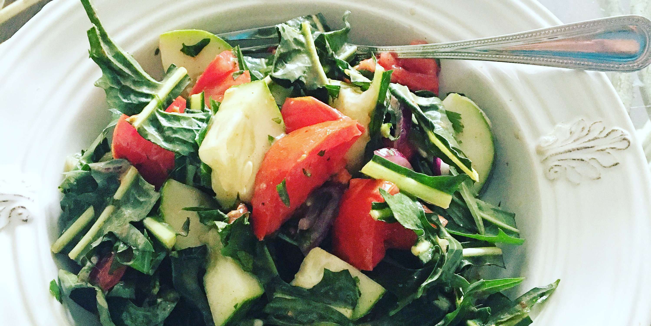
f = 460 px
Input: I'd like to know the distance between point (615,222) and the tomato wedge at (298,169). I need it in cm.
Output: Point (615,222) and the tomato wedge at (298,169) sit about 12.1 cm from each other.
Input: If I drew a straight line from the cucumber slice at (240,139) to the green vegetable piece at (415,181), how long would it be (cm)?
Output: The distance from the cucumber slice at (240,139) to the green vegetable piece at (415,181) is 6.7 cm.
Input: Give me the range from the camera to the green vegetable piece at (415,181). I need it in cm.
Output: From where the picture was taken, the green vegetable piece at (415,181) is about 17.6 cm away.
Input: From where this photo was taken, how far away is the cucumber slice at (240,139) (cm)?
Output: The cucumber slice at (240,139) appears at a camera distance of 16.9 cm.
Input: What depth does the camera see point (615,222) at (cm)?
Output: Relative to the camera, point (615,222) sits at a depth of 17.4 cm.
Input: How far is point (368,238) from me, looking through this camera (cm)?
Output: The depth of point (368,238) is 17.0 cm.
